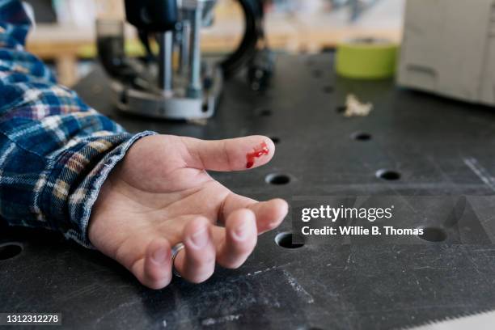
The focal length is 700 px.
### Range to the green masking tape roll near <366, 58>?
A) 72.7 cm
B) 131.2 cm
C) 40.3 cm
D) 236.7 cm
B

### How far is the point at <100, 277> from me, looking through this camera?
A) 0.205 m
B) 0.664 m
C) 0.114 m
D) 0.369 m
B

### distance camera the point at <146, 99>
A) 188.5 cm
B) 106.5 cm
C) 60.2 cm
B

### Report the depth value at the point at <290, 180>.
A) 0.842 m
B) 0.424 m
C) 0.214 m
A

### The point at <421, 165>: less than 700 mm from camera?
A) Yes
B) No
B

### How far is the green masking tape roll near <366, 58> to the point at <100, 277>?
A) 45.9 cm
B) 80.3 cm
B

